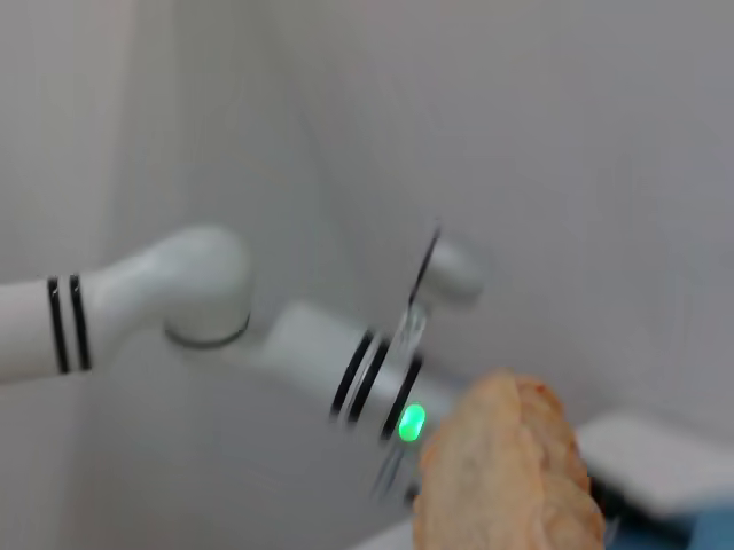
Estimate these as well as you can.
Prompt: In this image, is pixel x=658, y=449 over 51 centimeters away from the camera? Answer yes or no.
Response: Yes

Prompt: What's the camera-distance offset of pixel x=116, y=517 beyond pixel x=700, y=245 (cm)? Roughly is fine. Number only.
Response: 53

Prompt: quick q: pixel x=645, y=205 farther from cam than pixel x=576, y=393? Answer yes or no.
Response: No

